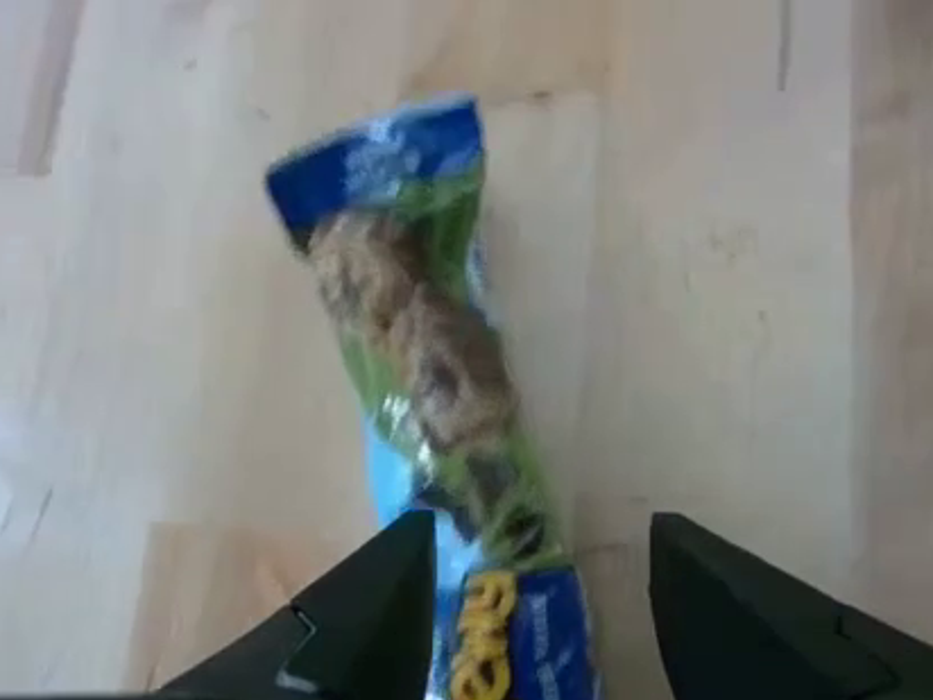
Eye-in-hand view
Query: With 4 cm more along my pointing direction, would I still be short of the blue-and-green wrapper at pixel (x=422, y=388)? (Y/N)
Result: N
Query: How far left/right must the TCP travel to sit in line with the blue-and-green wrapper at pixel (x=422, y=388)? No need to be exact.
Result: 2 cm left
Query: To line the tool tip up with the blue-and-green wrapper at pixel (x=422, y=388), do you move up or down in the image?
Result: up
